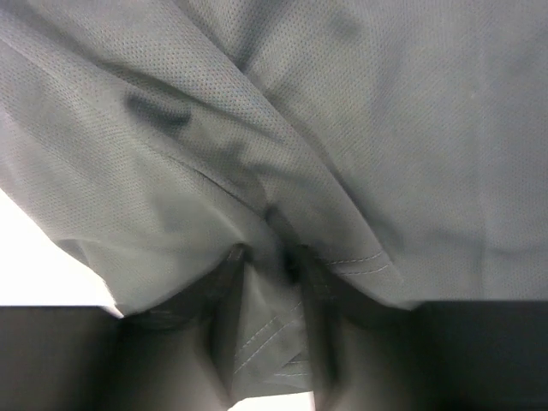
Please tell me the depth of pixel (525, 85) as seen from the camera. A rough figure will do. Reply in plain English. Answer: About 124 millimeters from the camera.
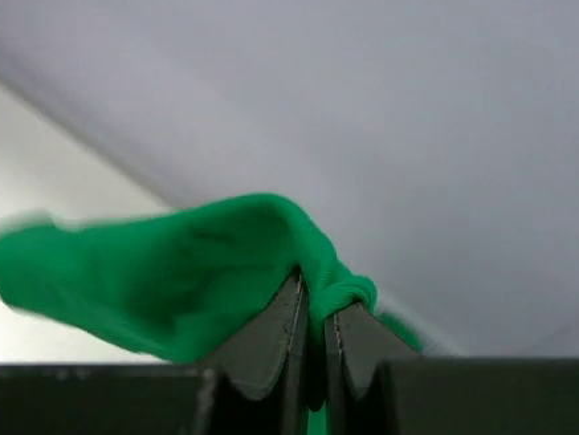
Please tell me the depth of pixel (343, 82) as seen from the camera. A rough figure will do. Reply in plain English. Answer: About 606 millimeters from the camera.
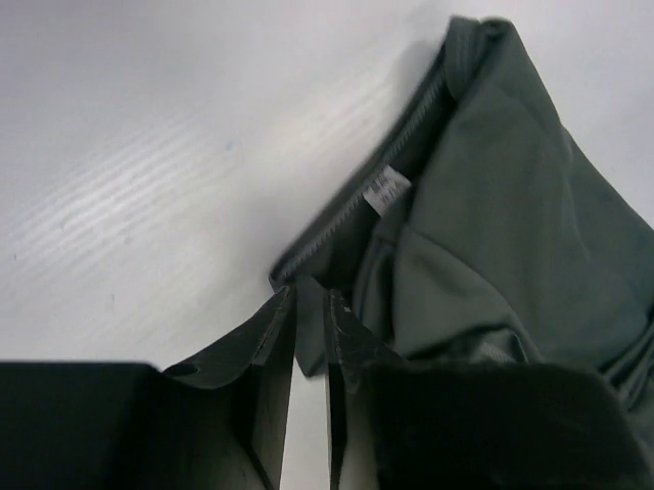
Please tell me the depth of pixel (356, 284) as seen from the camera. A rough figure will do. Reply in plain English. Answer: About 200 millimeters from the camera.
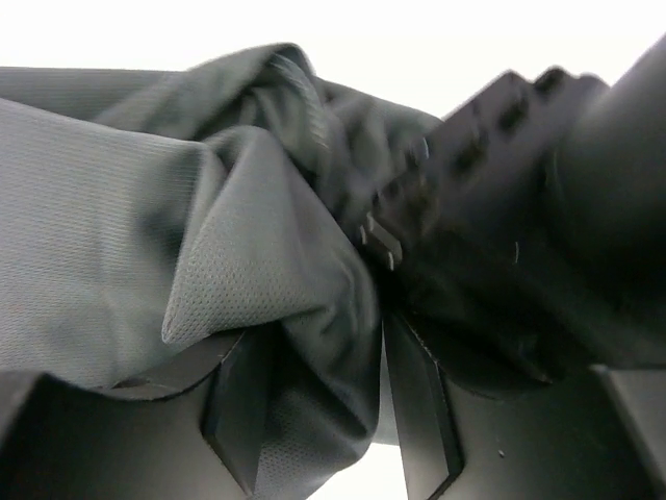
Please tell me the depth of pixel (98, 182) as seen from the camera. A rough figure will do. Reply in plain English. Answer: About 115 millimeters from the camera.
